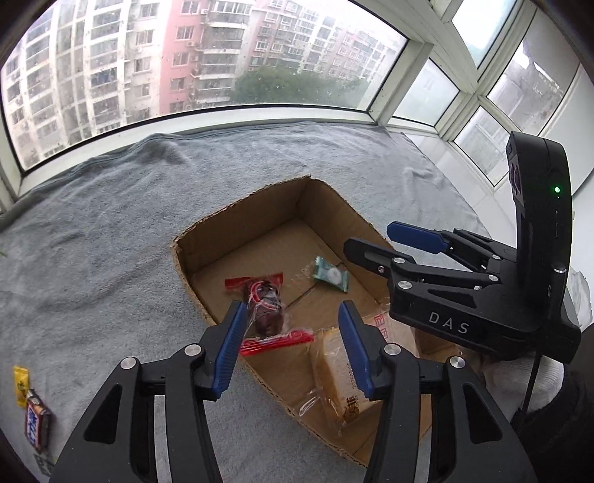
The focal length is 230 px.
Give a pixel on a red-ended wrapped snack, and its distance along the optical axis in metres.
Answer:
(266, 305), 0.168 metres

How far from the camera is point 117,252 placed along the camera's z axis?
0.188 metres

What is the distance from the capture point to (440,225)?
407 millimetres

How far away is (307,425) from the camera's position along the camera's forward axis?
0.370 ft

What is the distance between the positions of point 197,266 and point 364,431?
233 mm

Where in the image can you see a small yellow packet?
(20, 385)

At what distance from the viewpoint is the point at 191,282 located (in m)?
0.197

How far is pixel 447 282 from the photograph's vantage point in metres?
0.100

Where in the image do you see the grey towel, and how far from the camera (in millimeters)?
(111,230), 197 millimeters

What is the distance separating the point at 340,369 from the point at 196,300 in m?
0.117

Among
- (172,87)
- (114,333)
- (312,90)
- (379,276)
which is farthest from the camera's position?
(312,90)

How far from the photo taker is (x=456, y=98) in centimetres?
75.6

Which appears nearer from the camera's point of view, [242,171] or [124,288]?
[124,288]

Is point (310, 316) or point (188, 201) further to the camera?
point (188, 201)

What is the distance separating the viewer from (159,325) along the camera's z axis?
0.171 m

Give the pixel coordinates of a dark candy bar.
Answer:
[36, 424]

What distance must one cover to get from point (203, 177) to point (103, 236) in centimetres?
15.1

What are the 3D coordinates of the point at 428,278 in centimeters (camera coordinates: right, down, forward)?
(7.3, 1.7, 10.5)

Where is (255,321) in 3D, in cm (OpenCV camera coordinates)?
(-2.8, 5.6, 16.6)

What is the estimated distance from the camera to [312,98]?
0.448 meters

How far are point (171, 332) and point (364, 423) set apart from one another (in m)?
0.205
